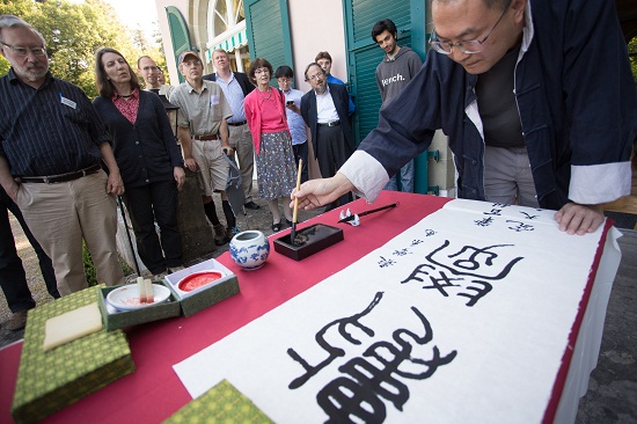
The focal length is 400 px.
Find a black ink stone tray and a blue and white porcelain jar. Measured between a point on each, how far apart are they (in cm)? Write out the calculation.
Black ink stone tray: at (308, 241), depth ≈ 108.9 cm
Blue and white porcelain jar: at (250, 249), depth ≈ 98.0 cm
Gap across the image ≈ 14.1 cm
Depth gap = 108.9 - 98.0 = 10.9 cm
Straight-line distance = √(gap across the image² + depth gap²) = √(14.1² + 10.9²) = 17.8 cm
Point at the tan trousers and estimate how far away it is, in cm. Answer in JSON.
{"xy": [73, 226], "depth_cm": 175.9}
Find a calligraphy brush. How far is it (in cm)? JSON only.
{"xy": [295, 205], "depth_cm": 112.0}
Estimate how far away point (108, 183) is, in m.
1.903
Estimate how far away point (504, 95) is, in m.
1.169
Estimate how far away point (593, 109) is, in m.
1.019
